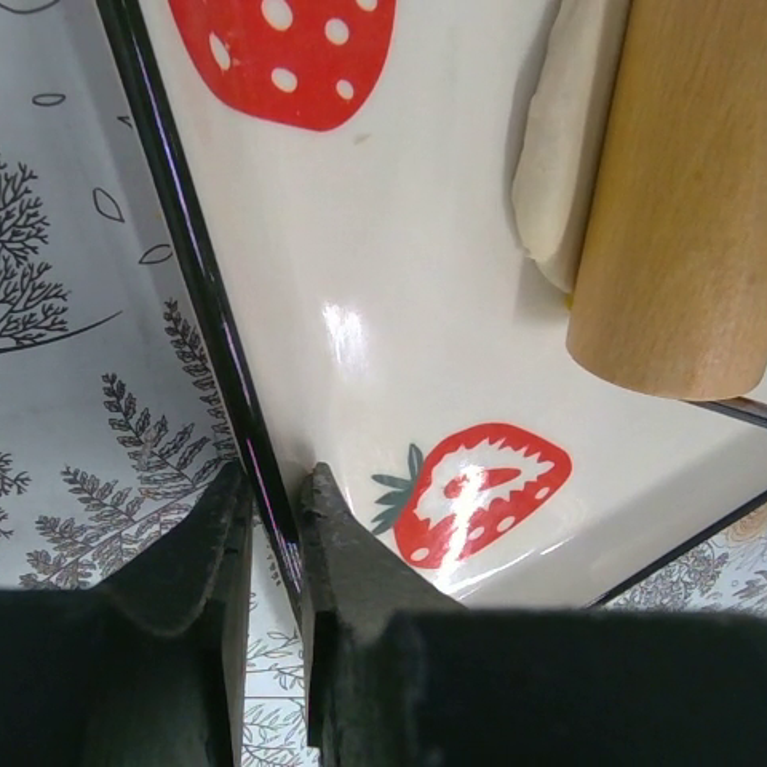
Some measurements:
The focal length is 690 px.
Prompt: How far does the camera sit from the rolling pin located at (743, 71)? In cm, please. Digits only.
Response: 12.4

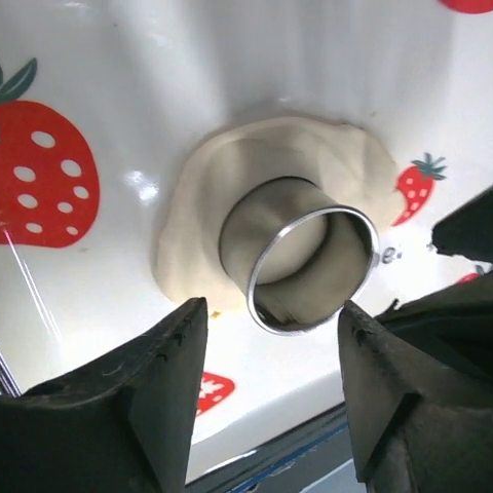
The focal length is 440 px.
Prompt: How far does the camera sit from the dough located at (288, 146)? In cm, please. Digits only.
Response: 17.7

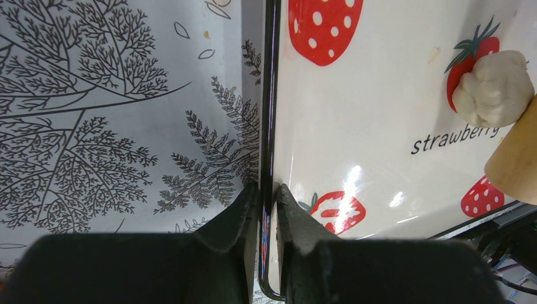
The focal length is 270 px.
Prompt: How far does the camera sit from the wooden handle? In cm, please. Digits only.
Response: 16.0

